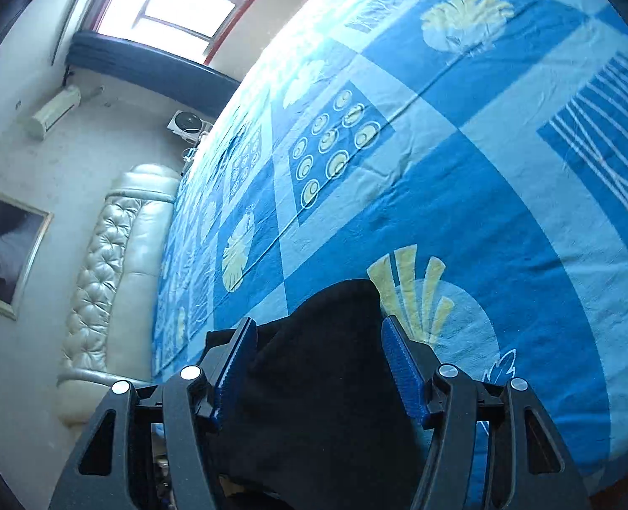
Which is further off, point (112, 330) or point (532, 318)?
Point (112, 330)
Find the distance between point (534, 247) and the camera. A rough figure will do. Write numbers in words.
Ten centimetres
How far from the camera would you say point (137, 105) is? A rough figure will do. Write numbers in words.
Two hundred seventeen centimetres
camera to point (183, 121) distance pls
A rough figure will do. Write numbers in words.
Two hundred twenty-two centimetres
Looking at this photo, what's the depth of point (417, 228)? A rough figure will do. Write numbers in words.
Sixteen centimetres
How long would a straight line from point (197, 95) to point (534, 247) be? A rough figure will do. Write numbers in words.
Three hundred seventeen centimetres
